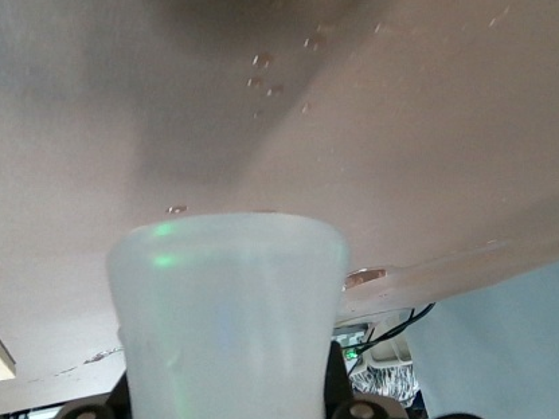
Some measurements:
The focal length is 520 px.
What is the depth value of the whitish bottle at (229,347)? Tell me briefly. About 12.0 cm from the camera.
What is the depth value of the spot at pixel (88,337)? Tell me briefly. About 64.4 cm from the camera.
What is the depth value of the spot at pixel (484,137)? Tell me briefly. About 29.0 cm from the camera.
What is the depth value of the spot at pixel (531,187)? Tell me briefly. About 41.6 cm from the camera.
